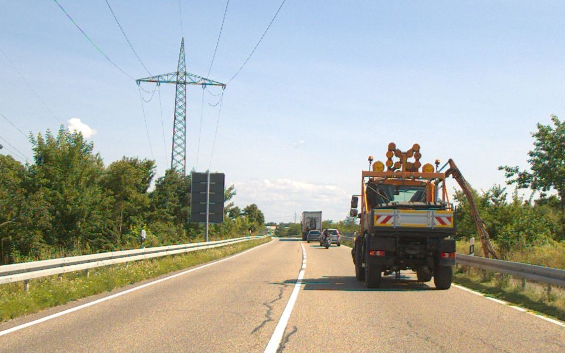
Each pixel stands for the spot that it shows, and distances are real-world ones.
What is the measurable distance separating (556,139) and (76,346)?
33021 millimetres

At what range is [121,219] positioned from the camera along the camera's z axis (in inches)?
2089

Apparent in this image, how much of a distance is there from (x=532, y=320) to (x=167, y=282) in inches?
431

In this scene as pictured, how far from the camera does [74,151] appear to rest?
131 feet

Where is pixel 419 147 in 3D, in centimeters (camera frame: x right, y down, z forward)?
(390, -78, 2343)

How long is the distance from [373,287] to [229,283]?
3.96 m

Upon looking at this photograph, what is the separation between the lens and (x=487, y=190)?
54.0m

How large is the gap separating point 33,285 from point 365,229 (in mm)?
9608

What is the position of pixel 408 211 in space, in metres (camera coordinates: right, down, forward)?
(3.15, 0.84, 20.52)

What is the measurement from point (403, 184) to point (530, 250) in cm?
1265

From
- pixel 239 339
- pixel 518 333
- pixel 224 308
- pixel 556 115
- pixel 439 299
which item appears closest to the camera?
pixel 239 339

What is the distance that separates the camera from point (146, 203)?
54311 millimetres

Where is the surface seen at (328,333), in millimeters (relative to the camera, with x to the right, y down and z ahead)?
(674, 2176, 11766)

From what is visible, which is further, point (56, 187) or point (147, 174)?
point (147, 174)

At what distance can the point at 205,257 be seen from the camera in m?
35.4

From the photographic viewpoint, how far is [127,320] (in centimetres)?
1306

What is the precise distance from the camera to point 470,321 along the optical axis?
1342 centimetres

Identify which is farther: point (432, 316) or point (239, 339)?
point (432, 316)

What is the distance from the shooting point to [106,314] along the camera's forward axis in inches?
545

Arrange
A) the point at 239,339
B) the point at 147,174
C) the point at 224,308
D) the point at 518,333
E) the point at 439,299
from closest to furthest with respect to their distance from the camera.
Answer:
the point at 239,339
the point at 518,333
the point at 224,308
the point at 439,299
the point at 147,174

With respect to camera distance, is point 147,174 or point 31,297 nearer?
point 31,297

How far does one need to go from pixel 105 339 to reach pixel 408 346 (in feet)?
13.2

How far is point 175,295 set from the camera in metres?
17.9
